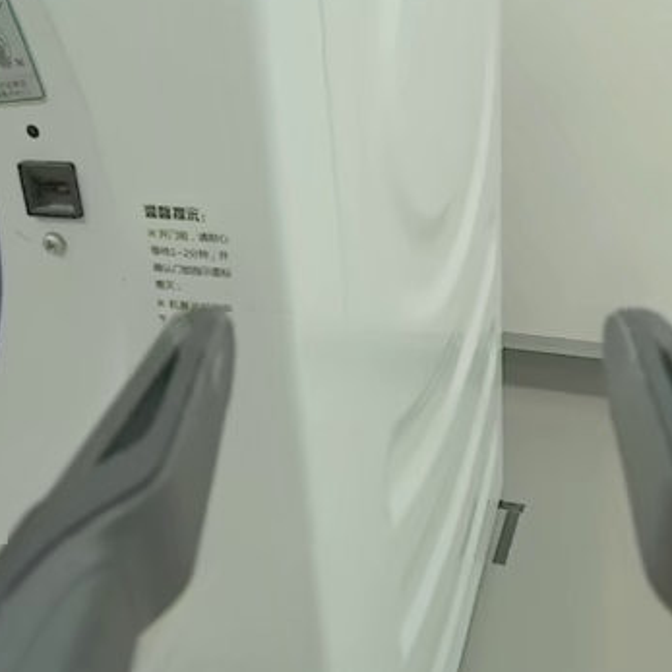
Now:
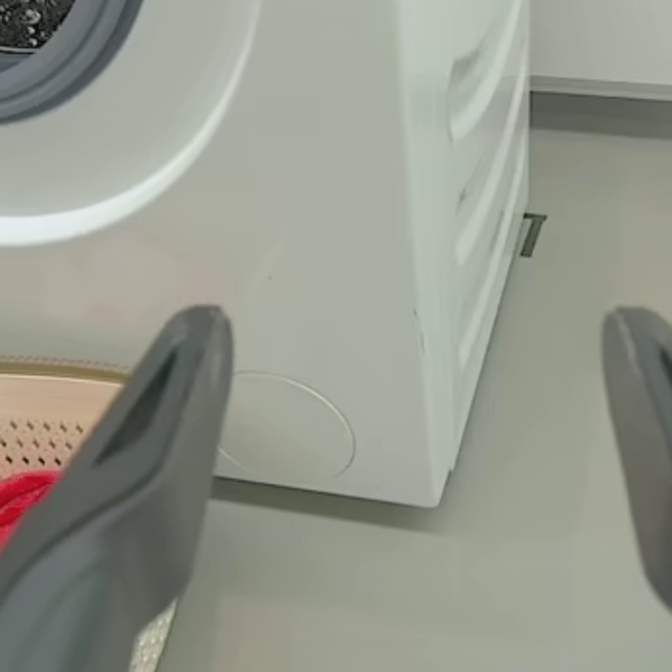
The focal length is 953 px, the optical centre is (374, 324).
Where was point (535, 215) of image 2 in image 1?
[511, 505]
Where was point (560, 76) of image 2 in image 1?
[538, 335]
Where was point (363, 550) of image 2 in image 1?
out of view
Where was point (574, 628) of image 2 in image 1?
out of view
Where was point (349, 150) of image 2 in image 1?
[246, 580]
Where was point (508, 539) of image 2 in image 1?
out of view
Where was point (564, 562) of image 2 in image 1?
out of view
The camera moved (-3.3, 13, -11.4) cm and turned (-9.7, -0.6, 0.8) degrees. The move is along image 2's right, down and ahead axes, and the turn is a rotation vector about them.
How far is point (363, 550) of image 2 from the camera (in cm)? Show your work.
Same point in image 1: out of view, so can't triangulate
Depth ≈ 68.1 cm
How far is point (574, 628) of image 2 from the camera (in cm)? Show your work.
Same point in image 1: out of view, so can't triangulate
Depth ≈ 61.3 cm
